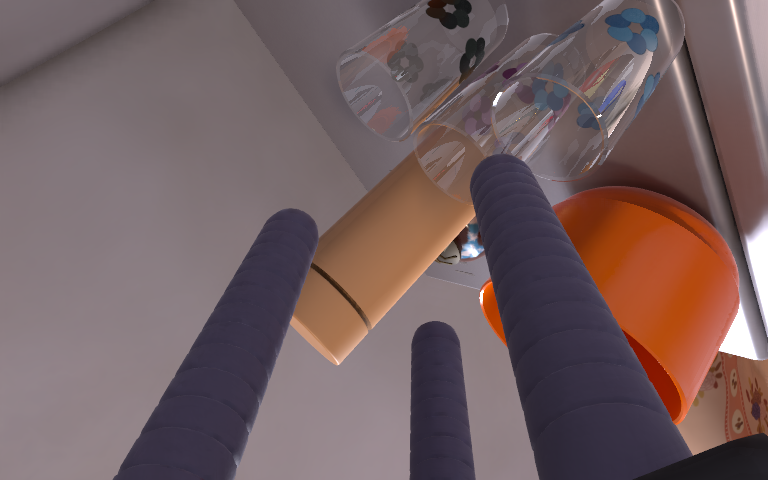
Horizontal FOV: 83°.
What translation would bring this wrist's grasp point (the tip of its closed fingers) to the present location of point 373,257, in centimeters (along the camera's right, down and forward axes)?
(-1.3, 0.6, 6.6)

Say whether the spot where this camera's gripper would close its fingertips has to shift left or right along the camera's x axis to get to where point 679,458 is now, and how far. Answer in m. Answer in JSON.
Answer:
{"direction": "right", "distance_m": 0.022}

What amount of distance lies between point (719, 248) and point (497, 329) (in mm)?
126

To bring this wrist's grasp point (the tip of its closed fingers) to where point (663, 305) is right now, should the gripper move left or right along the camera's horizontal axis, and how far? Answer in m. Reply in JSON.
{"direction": "right", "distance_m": 0.114}

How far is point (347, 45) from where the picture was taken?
340mm

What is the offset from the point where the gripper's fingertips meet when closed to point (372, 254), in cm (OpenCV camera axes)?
(-1.3, 0.5, 6.6)

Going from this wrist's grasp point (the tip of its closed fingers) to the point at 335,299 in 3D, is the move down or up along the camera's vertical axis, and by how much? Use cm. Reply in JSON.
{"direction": "down", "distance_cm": 2.5}

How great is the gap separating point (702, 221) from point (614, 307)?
0.074 m

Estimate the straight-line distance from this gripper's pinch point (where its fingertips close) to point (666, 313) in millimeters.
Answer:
127

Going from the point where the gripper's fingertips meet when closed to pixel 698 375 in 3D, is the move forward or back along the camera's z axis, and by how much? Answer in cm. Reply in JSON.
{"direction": "forward", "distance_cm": 5.2}

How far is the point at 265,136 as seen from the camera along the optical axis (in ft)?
2.001

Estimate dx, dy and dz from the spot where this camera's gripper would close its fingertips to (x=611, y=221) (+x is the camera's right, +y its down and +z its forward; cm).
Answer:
(10.4, -1.1, 7.2)

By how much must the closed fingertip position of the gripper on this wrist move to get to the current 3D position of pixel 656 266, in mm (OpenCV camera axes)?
(115, 10, 54)

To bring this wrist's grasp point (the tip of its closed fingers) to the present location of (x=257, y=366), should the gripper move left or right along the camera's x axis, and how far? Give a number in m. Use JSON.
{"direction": "left", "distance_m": 0.032}

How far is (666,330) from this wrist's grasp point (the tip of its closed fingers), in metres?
0.126

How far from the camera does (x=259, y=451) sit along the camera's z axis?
0.617 m

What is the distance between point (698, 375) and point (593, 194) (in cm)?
10.0

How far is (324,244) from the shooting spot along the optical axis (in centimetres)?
21.2

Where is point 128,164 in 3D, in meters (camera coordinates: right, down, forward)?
(-0.314, -0.093, 0.531)

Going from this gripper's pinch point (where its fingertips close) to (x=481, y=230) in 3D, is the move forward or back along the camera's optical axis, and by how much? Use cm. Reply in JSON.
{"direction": "back", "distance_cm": 4.3}
